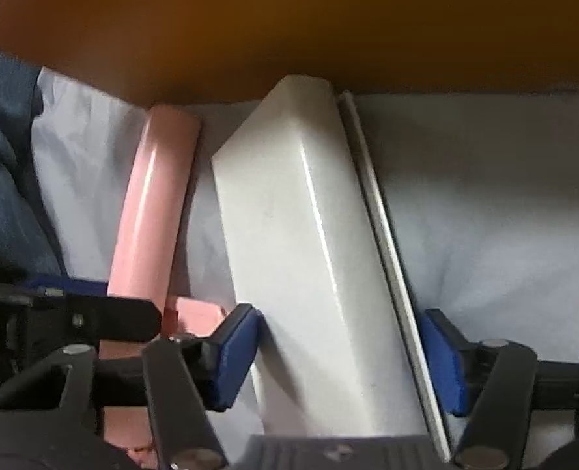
Q1. Give the depth of pixel (x=81, y=424) relative to the camera. Tell me briefly.
A1. Close to 66 millimeters.

Q2. Tell me how far into the scene pixel (x=114, y=184) sits, measured from the camera. Tell me briefly.
A2. It's 263 millimeters away.

Q3. Tell me the distance from the camera to pixel (x=283, y=194). Tell me briefly.
A3. It's roughly 141 millimeters from the lens.

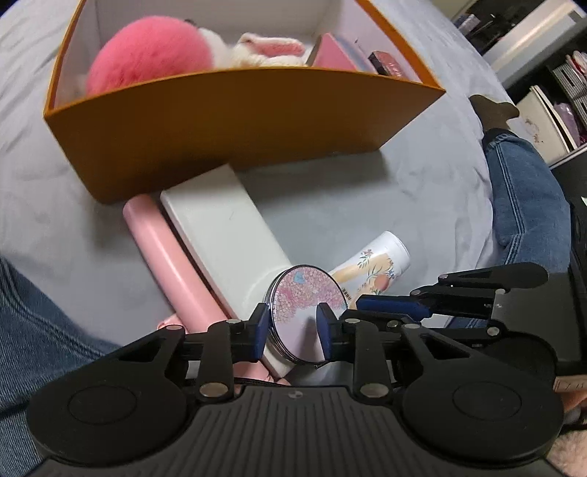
Q4. Give the depth of pixel (x=302, y=352) relative to the camera. Tell me briefly.
A4. Close to 148 millimeters.

Q5. Tell me how far into the scene pixel (x=338, y=36) sits, measured from the camera. Tell me briefly.
A5. It's 183 millimeters away.

Q6. Tell me the distance from the camera to pixel (x=229, y=164). Tell me briefly.
A6. It's roughly 210 millimeters from the lens.

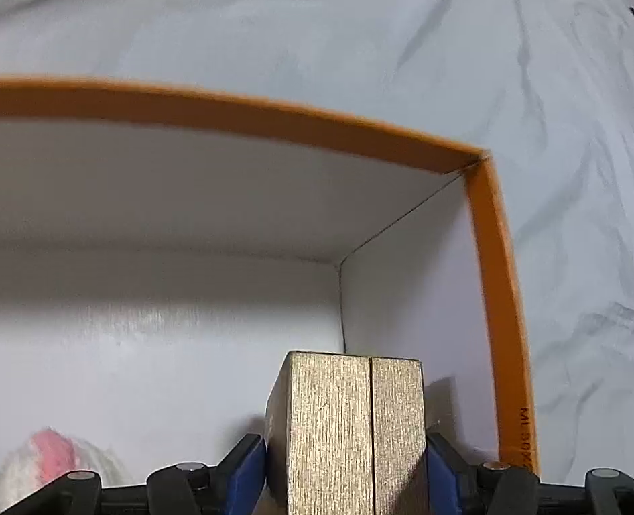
Q7. Give the depth of pixel (x=521, y=511) relative to the camera. Tell me briefly.
A7. Close to 73 millimeters.

Q8. Tell me how far into the scene pixel (x=626, y=30) sits, measured from the camera. Tell me briefly.
A8. It's 648 millimeters away.

Q9. Tell me the distance from the camera to pixel (x=183, y=36). Tell me briefly.
A9. It's roughly 268 millimeters from the lens.

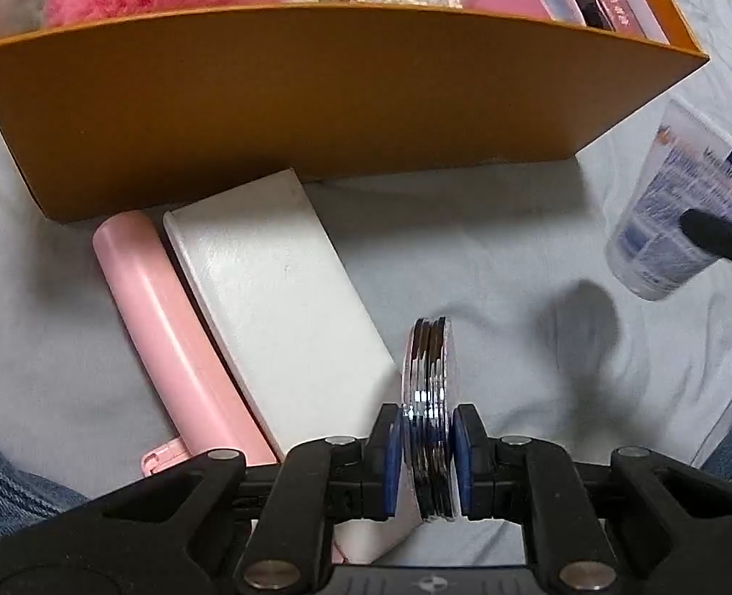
Q10. Give the depth of pixel (x=155, y=109) relative to the camera. Tell me briefly.
A10. Close to 156 millimeters.

Q11. Tell me how far into the scene pixel (x=476, y=462) sits, measured from the camera. Tell me briefly.
A11. It's 101 millimeters away.

Q12. Tell me the distance from the camera to pixel (x=104, y=173). Tell me briefly.
A12. It's roughly 182 millimeters from the lens.

